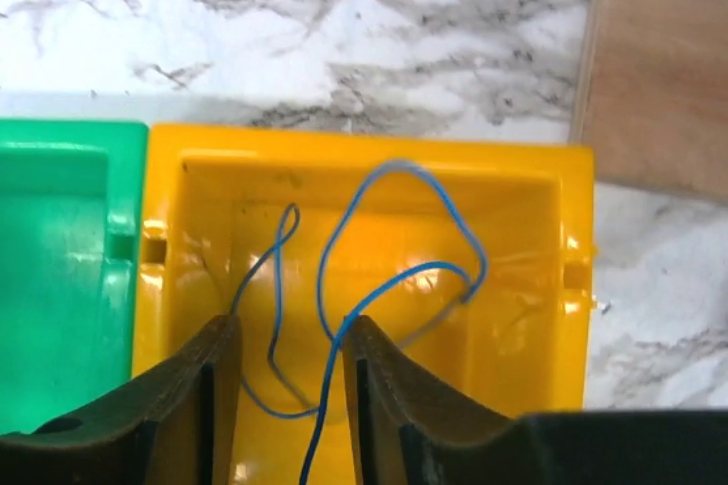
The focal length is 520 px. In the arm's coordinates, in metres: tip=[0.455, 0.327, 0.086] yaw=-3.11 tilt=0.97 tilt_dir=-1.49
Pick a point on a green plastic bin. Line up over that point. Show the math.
Green plastic bin: at (17, 212)
Where the gripper would land: (308, 323)
Offset right in the image ≈ -0.125 m
Offset up in the image ≈ 0.048 m
Image right, in the arm's axes = (cos(yaw), sin(yaw)) = (cos(-3.11), sin(-3.11)) = (-1.000, -0.032)
Image up, in the arm's axes = (-sin(yaw), cos(yaw)) = (0.032, -1.000)
Move = offset right × image right + offset up × image up = -0.125 × (-1.000, -0.032) + 0.048 × (0.032, -1.000) = (0.127, -0.044) m
Goal = tip + move = (0.455, 0.327) + (0.127, -0.044) = (0.582, 0.283) m
Length of the move = √(0.127² + (-0.044)²) = 0.134 m
Lined up already (within 0.02 m)? 0.134 ≥ 0.02, so no
